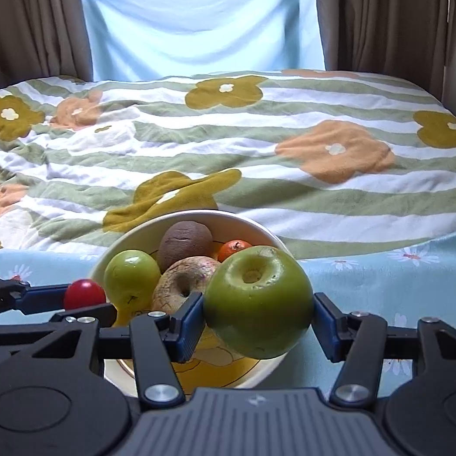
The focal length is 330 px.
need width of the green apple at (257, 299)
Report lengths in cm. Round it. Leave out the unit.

4

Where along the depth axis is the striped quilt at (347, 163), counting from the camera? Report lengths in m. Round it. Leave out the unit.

0.71

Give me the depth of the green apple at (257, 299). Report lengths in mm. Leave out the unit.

115

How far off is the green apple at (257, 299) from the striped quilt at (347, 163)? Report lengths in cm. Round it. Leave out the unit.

65

